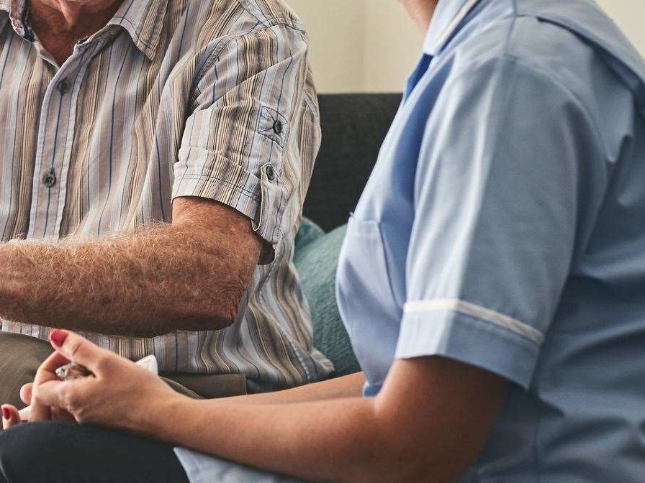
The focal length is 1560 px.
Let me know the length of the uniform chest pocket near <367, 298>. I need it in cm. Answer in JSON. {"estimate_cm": 15}
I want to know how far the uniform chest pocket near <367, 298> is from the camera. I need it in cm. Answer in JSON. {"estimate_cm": 148}
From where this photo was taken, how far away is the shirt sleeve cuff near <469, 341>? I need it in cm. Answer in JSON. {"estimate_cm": 131}
